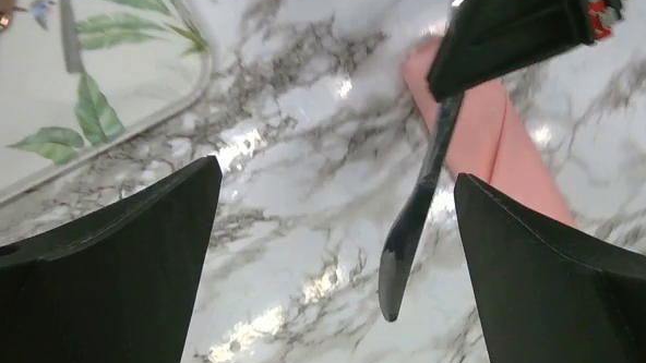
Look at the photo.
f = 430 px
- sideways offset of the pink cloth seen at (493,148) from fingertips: Right by 142 mm.
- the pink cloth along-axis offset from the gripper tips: 166 mm.
